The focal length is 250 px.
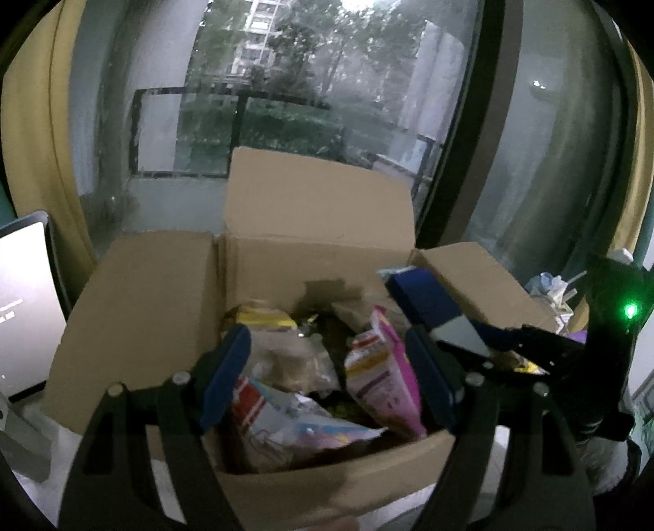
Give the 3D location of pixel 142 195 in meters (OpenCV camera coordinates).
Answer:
(-0.280, -0.105, 0.299)

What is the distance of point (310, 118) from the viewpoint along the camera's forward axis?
0.308 meters

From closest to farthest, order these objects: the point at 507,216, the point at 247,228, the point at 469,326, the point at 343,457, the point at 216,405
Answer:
the point at 216,405 → the point at 343,457 → the point at 469,326 → the point at 247,228 → the point at 507,216

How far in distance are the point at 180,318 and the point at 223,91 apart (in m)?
0.288

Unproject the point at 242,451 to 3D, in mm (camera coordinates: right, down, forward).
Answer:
(-50, 112, 112)

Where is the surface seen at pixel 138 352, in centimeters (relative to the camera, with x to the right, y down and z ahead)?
(-11.0, 5.2, 11.0)

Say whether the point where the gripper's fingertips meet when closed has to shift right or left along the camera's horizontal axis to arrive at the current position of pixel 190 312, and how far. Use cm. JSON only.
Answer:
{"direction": "left", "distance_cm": 9.1}

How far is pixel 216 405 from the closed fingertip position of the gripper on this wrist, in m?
0.072

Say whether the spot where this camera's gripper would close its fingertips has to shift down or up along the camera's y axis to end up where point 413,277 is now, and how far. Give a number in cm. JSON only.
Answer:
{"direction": "up", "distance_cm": 2.3}

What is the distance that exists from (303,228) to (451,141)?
0.297 m

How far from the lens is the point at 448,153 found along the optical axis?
1.178 feet

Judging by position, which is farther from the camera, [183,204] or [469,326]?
[183,204]

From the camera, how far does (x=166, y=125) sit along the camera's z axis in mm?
254

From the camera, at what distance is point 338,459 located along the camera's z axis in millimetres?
114

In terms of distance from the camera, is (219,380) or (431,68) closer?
(219,380)

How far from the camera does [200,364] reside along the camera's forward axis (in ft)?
0.267

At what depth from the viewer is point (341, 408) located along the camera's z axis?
0.653 ft

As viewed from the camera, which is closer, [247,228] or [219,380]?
[219,380]

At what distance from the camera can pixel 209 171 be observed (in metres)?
0.316

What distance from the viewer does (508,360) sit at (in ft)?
0.629

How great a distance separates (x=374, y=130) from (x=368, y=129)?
0.41 inches

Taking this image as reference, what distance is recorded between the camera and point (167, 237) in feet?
0.698

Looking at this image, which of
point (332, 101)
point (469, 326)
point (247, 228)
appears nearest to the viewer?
point (469, 326)

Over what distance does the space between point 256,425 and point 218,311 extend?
14.6cm

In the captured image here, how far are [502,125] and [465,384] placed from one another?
1.423ft

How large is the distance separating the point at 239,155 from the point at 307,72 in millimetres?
149

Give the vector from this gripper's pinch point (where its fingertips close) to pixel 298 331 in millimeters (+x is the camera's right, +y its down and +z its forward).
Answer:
(-27, 32, 107)
